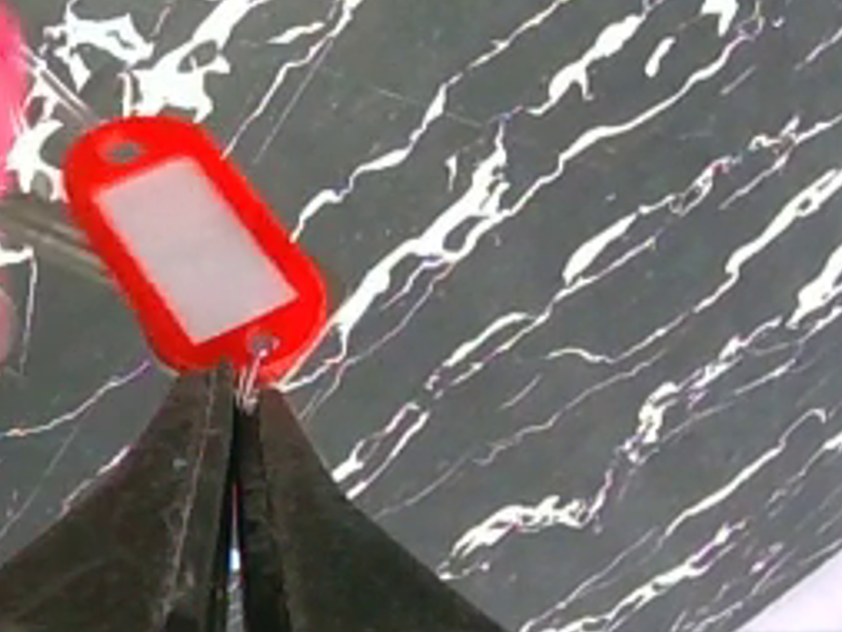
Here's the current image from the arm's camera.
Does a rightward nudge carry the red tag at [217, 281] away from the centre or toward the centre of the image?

Toward the centre.

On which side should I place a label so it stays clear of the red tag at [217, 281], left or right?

Right.

